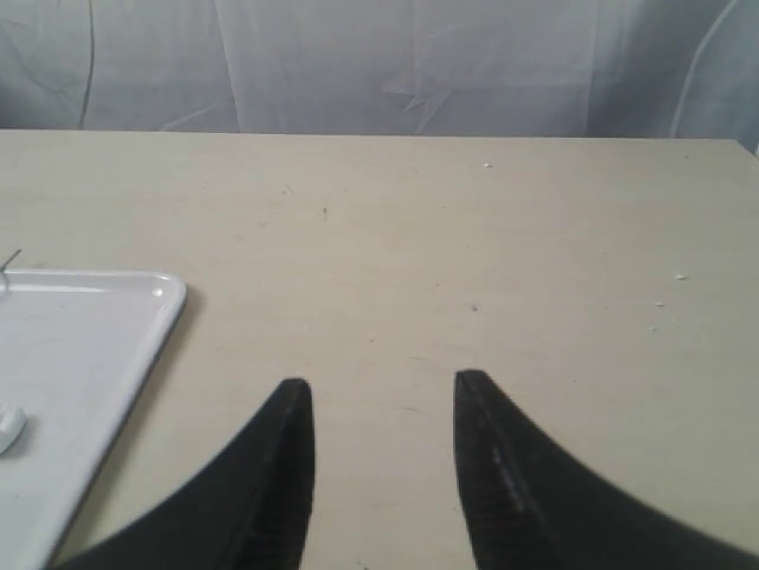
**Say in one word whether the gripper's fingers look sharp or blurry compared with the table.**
Blurry

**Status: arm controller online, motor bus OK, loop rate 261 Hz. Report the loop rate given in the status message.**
The loop rate is 261 Hz.

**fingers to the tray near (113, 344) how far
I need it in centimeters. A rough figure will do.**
~32 centimetres

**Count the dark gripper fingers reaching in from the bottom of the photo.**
There are two dark gripper fingers.

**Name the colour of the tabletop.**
Light beige

